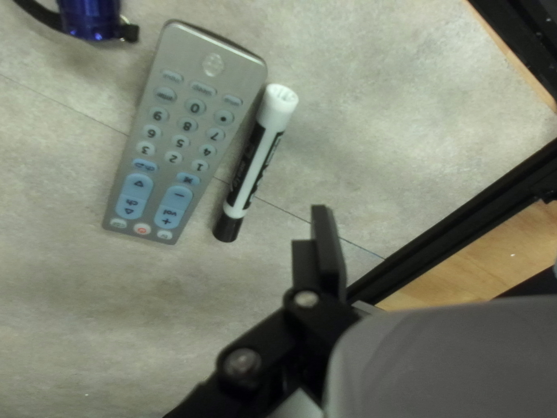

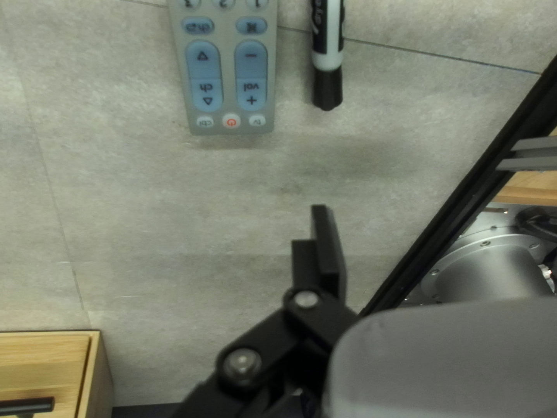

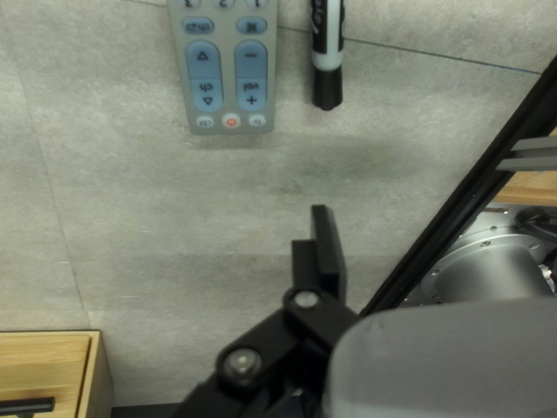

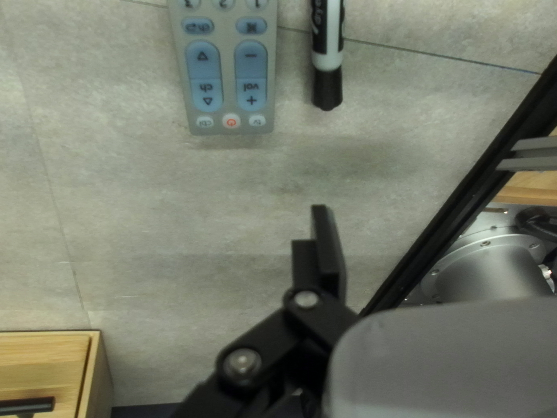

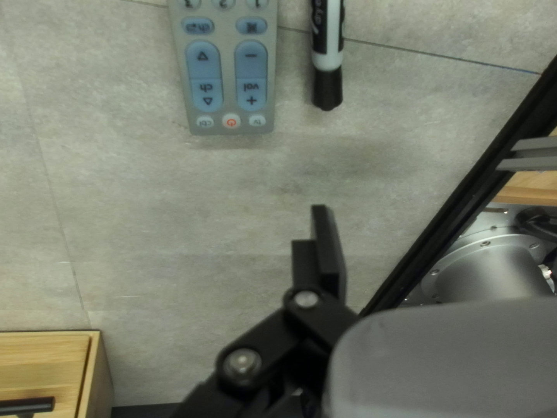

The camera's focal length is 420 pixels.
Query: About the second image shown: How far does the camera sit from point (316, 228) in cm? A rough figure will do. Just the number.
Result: 13
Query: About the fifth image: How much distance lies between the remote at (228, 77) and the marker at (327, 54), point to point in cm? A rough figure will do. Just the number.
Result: 5
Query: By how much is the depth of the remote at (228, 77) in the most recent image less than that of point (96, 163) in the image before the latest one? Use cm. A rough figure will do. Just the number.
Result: 6
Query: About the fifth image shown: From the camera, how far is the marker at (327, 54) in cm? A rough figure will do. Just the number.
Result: 21
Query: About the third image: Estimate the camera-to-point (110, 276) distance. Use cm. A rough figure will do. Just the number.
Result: 37
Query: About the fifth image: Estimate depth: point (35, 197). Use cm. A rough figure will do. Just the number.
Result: 29
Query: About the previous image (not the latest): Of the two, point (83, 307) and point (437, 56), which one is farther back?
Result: point (83, 307)
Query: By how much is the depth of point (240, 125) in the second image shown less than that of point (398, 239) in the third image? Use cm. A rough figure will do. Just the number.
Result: 14
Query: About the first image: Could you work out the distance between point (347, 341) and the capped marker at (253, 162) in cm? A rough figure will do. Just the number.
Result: 18
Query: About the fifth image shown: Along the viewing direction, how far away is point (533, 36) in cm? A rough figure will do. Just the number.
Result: 23
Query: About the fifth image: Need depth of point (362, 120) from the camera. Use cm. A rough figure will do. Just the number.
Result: 26
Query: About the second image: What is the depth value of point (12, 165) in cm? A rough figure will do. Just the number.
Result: 27
